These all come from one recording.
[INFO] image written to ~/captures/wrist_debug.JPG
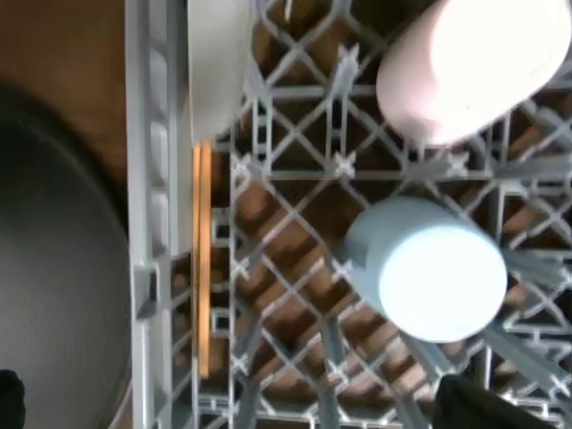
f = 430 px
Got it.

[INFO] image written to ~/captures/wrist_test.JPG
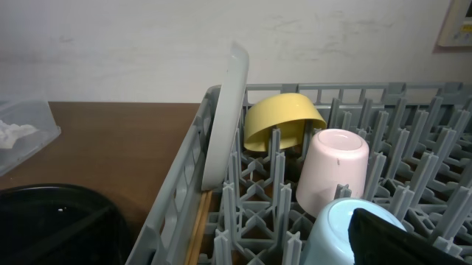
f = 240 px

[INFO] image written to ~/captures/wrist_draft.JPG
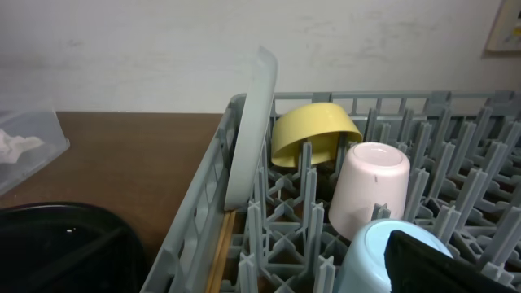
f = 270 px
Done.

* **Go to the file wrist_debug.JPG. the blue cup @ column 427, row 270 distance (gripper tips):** 14 centimeters
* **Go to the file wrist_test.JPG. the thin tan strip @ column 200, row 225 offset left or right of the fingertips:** left: 4 centimeters
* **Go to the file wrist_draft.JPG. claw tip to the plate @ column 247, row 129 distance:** 13 centimeters
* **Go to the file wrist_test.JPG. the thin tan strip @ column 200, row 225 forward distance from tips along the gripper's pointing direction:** 14 centimeters
